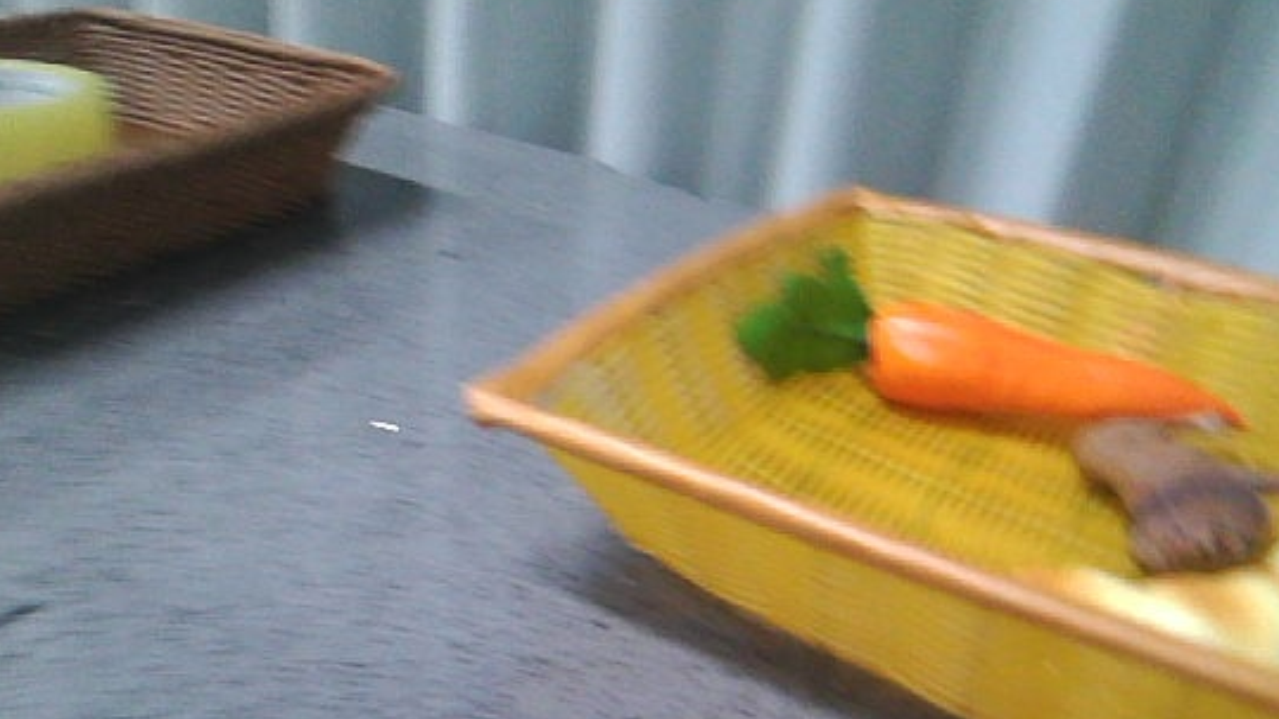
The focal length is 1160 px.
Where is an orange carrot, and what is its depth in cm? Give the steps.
Pixel: (950, 359)
Endpoints: (870, 347), (1233, 407)
Span in pixels = sqrt((1233 - 870)^2 + (407 - 347)^2) = 368 px
True span ≈ 13.6 cm
Distance from the camera = focal length * true span / span in pixels = 1160 * 13.6 / 368 = 42.9 cm
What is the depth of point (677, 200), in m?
0.706
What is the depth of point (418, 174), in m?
0.697
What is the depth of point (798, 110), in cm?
69.7
